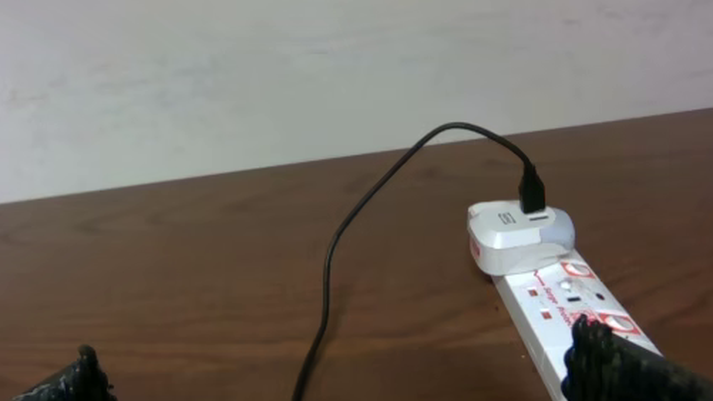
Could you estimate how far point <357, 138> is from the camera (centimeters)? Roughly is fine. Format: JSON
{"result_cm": 61}

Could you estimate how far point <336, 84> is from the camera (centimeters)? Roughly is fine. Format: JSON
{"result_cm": 58}

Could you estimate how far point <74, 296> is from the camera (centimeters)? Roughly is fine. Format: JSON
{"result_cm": 42}

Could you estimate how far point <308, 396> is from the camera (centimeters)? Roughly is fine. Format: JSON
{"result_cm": 30}

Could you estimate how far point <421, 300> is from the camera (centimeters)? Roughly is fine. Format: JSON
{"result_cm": 37}

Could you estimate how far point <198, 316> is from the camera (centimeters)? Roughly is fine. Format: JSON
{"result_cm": 38}

